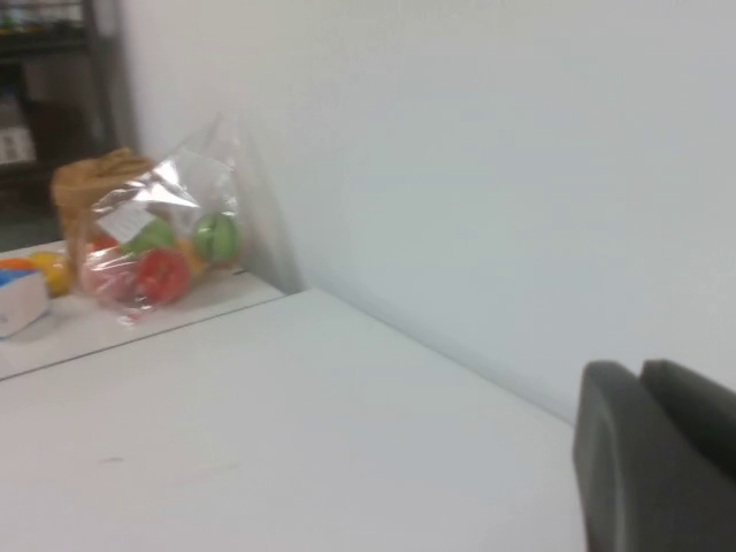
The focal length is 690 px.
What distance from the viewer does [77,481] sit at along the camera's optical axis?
51.8 centimetres

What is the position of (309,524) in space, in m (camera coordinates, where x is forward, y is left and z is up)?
(0.460, 0.032, -0.159)

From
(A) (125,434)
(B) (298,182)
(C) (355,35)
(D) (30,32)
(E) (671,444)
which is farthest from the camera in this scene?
(D) (30,32)

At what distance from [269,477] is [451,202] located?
28.0cm

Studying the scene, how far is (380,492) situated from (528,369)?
18.1 centimetres

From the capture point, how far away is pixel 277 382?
2.100ft

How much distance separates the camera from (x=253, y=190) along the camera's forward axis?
0.919 metres

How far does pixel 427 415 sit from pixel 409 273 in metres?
0.166

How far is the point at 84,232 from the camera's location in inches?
33.86

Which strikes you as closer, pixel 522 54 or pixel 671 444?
pixel 671 444

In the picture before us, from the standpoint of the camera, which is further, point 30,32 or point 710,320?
point 30,32

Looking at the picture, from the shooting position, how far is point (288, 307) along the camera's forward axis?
2.658ft

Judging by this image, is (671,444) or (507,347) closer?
(671,444)

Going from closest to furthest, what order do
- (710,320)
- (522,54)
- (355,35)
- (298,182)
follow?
1. (710,320)
2. (522,54)
3. (355,35)
4. (298,182)

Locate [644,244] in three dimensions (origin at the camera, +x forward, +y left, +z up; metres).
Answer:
(0.472, -0.193, 0.027)

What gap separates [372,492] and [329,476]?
0.120 ft

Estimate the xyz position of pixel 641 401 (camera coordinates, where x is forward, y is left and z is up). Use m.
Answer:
(0.094, -0.038, -0.016)

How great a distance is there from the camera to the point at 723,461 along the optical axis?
84 mm

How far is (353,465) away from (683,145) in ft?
1.024

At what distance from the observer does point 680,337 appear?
0.468 meters

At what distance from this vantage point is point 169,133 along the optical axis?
43.47 inches

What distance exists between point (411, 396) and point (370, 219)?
20.5cm

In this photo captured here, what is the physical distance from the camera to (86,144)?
4.353ft
